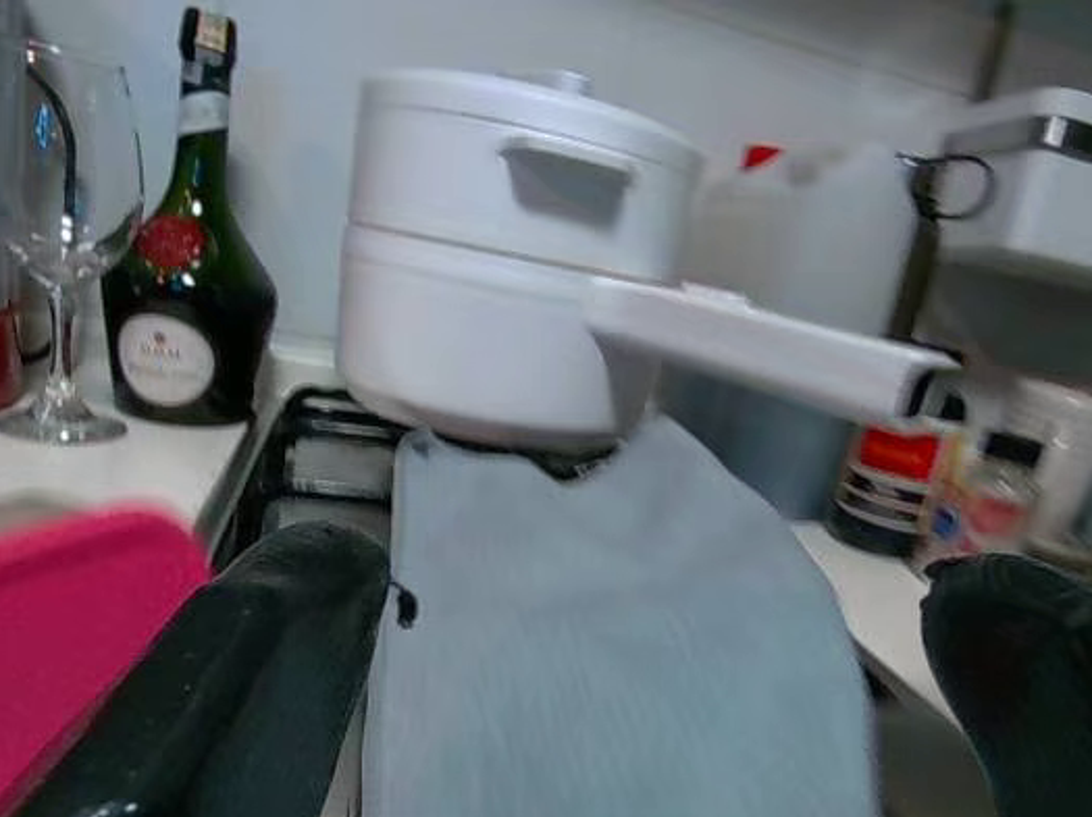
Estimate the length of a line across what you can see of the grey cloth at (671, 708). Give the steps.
Real size ~ 12.6 cm
Edges: (371, 708), (868, 708)
Size in the image = 868 - 371 = 497 px
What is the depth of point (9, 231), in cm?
46.6
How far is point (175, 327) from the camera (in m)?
0.498
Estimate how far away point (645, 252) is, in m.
0.428
